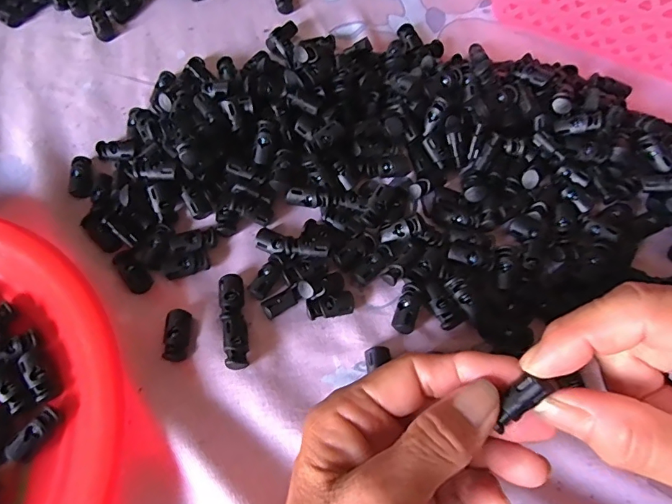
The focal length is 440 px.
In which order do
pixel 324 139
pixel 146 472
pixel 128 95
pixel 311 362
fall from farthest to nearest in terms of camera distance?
pixel 128 95 > pixel 324 139 > pixel 311 362 > pixel 146 472

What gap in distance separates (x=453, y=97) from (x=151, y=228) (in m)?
0.212

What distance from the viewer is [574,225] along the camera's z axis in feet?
0.935

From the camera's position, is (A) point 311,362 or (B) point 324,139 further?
(B) point 324,139

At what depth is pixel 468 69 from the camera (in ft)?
0.997

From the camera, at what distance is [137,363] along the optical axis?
0.232 m

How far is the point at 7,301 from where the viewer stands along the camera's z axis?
0.791 feet

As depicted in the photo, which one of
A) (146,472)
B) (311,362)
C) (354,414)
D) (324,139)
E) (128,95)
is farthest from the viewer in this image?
(128,95)

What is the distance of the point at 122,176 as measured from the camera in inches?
10.85

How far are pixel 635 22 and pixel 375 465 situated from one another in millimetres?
329

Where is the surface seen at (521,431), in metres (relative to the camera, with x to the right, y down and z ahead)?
(0.076, 0.074, 0.188)

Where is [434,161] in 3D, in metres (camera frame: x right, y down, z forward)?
(0.064, -0.060, 0.299)

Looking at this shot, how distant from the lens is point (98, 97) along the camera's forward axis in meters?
0.317

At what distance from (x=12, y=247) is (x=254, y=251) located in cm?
13.6

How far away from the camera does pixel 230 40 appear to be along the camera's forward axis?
34.9cm

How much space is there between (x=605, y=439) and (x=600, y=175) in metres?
0.196

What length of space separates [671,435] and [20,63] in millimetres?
445

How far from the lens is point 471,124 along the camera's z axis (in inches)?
11.89

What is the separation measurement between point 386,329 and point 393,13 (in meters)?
0.265

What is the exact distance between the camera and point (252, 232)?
10.96 inches

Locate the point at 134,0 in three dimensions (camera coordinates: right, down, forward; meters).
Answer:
(-0.165, -0.204, 0.351)

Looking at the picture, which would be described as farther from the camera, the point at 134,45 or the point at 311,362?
the point at 134,45

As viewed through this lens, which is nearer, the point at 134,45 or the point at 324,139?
the point at 324,139
